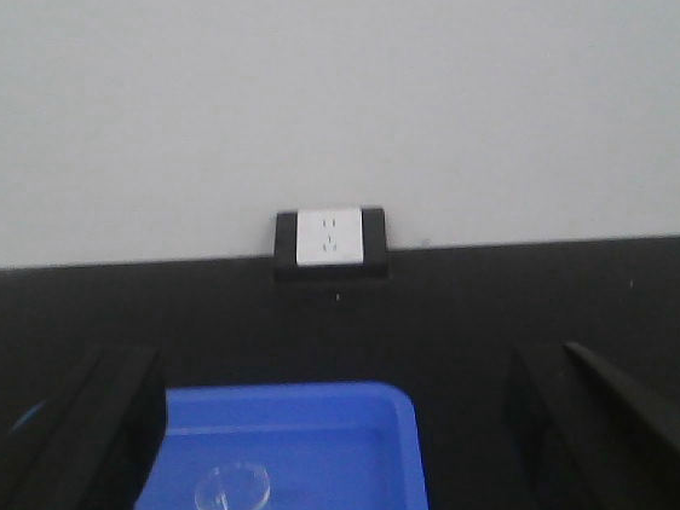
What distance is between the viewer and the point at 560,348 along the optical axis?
11.0 centimetres

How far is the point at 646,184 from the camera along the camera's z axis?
2.595 feet

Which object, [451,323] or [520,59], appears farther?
[520,59]

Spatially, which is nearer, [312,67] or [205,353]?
[205,353]

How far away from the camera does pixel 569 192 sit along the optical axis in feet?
2.613

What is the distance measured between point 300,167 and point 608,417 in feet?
2.344

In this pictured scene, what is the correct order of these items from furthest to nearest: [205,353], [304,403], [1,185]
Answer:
[1,185]
[205,353]
[304,403]

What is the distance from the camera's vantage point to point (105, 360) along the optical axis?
107 millimetres

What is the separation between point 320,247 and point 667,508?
2.278ft

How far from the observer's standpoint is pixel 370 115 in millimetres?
754

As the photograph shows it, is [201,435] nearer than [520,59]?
Yes

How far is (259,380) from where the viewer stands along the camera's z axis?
0.598 metres

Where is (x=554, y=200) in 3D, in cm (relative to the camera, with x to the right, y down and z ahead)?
(28.6, -7.4, 80.1)

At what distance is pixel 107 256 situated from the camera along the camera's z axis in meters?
0.856

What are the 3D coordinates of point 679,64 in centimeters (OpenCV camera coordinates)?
(40.8, -23.0, 72.1)

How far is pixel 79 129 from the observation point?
0.771 m

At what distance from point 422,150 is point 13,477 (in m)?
0.729

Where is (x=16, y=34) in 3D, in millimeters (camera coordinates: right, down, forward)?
(-392, -268, 719)

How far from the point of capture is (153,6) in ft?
2.307

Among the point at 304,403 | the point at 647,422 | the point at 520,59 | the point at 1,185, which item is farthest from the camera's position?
the point at 1,185

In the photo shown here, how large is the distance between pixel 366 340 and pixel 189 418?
0.203m

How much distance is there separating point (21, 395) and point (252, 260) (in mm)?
331

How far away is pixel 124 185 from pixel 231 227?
153 mm
